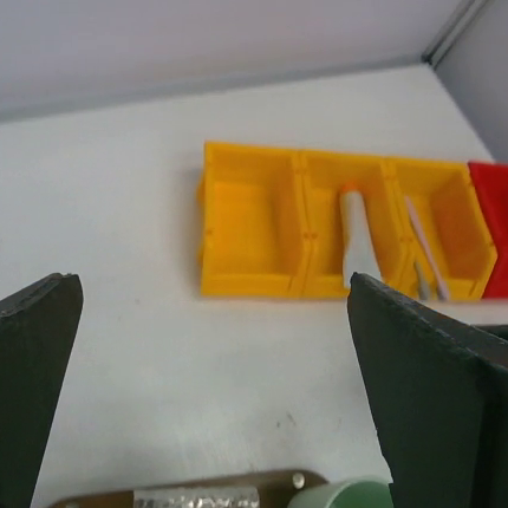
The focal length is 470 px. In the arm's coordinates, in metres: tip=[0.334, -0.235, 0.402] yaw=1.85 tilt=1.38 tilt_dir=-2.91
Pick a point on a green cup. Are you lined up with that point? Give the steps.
Green cup: at (353, 490)
Going straight down, the gripper lands at: (141, 419)
Error right in the image ~ 0.170 m
Error up in the image ~ -0.063 m
Image right, in the arm's axes = (cos(yaw), sin(yaw)) = (cos(1.85), sin(1.85)) = (-0.276, 0.961)
Image up, in the arm's axes = (-sin(yaw), cos(yaw)) = (-0.961, -0.276)
Move = error right * image right + error up * image up = 0.170 * (-0.276, 0.961) + (-0.063) * (-0.961, -0.276) = (0.014, 0.181) m
Target = tip + move = (0.334, -0.235) + (0.014, 0.181) = (0.348, -0.054) m
Length of the move = sqrt(0.014**2 + 0.181**2) = 0.182 m
Lined up (within 0.02 m)? 0.182 >= 0.02, so no
